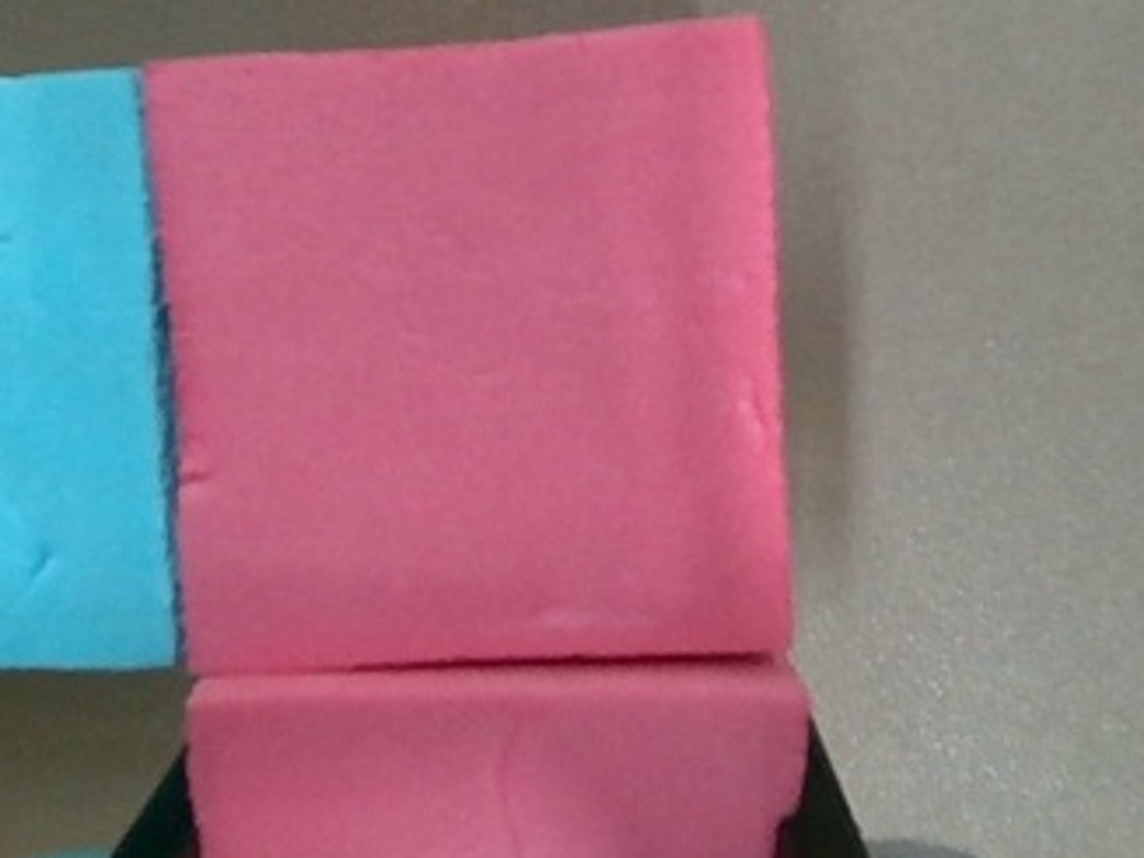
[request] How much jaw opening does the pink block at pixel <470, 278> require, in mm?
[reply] 57
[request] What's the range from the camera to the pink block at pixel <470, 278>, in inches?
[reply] 5.1
